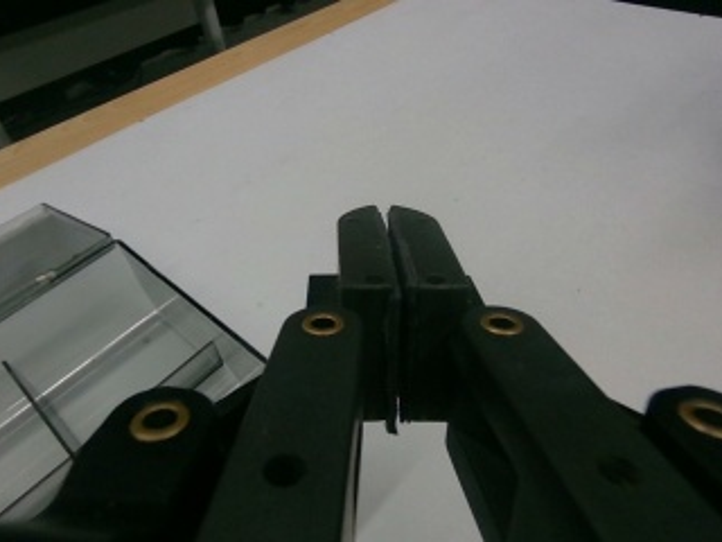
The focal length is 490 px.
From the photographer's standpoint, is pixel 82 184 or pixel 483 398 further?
pixel 82 184

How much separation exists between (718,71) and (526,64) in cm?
13.4

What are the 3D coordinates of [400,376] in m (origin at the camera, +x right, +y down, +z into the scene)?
(0.007, 0.019, 0.088)

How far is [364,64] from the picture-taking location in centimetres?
41.3

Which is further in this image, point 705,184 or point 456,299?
point 705,184

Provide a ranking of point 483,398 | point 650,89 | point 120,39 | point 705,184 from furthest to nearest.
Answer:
point 120,39 > point 650,89 > point 705,184 > point 483,398

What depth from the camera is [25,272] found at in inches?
10.27

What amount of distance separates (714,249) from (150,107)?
0.414 metres

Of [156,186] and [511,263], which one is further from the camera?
[156,186]

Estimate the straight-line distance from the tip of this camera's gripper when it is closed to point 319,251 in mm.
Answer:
156

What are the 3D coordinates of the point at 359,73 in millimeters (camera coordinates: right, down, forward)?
(-1, -162, 402)

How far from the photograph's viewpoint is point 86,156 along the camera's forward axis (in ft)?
1.136

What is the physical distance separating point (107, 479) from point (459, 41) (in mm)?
457

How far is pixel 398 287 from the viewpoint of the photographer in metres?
0.087

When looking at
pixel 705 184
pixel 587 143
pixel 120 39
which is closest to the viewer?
pixel 705 184

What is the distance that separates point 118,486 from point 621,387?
0.194 m

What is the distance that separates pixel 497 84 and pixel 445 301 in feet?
1.100

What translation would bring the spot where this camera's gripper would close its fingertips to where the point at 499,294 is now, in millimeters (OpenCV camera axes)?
(63, 16, 124)

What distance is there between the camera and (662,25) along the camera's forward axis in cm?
42.3

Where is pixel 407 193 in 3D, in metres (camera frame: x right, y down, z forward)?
(0.027, -0.046, 0.289)

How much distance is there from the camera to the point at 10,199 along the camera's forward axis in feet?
1.043

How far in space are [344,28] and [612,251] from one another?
1.157 feet

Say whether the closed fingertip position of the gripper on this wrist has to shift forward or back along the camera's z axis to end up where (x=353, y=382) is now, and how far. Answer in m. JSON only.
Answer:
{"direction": "back", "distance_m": 0.042}

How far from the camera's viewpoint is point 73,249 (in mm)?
263

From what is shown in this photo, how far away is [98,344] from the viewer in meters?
0.222

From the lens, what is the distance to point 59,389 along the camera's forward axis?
0.210 meters

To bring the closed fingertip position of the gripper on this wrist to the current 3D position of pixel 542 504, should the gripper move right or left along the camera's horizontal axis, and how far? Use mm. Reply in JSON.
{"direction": "right", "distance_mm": 18}
